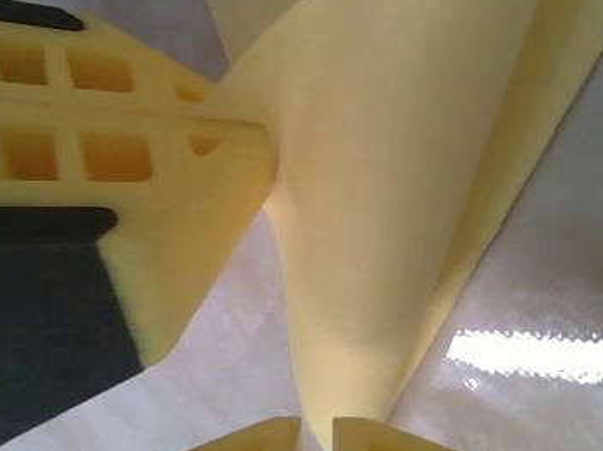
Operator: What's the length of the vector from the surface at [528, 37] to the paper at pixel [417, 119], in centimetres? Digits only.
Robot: 2.0
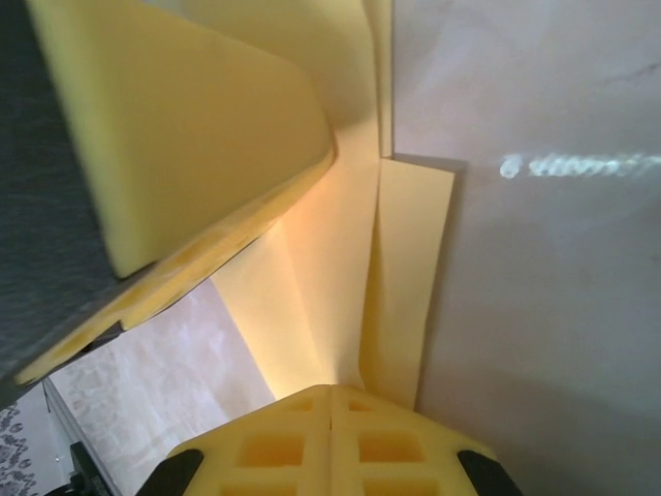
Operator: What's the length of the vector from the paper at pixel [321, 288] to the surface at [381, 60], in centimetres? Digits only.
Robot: 5.0
